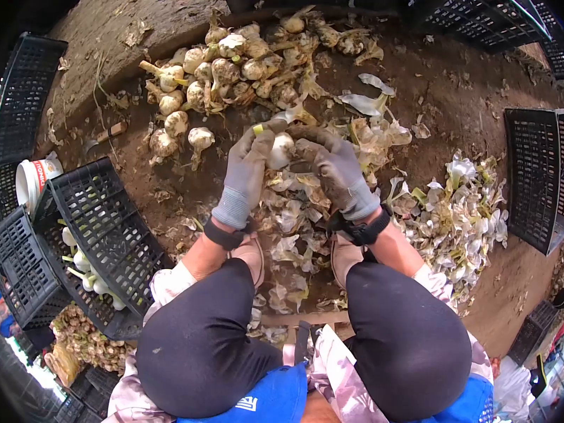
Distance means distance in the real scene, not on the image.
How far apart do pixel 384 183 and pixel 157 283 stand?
0.506 metres

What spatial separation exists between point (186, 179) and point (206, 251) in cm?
26.4

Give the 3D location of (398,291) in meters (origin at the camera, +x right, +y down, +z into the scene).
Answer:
(0.117, 0.080, 0.185)

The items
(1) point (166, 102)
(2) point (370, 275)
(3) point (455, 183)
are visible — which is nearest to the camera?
(2) point (370, 275)

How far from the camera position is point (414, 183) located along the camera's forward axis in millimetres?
460

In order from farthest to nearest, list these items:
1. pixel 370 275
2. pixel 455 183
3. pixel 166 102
1. pixel 455 183
2. pixel 166 102
3. pixel 370 275

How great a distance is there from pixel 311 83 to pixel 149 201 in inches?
19.30

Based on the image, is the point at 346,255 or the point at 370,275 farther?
the point at 346,255

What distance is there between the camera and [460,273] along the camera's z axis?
0.432 m

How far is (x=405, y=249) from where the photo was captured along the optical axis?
0.930ft

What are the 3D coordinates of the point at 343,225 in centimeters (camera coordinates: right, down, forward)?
(9.7, 2.2, 33.0)

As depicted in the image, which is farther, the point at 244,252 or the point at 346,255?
the point at 244,252

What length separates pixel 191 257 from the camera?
0.290 meters

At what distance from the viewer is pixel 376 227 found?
28.0cm

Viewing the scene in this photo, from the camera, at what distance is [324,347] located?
0.184 meters

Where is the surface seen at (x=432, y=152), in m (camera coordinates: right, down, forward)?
(0.365, -0.147, 0.423)

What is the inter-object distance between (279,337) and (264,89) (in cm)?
64.5

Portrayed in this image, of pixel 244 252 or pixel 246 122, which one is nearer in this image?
pixel 246 122

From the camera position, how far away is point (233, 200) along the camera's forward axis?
278 millimetres

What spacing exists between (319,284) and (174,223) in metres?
0.427

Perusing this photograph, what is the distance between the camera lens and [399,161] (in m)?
0.441

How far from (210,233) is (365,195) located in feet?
0.708

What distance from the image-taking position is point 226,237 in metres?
0.297
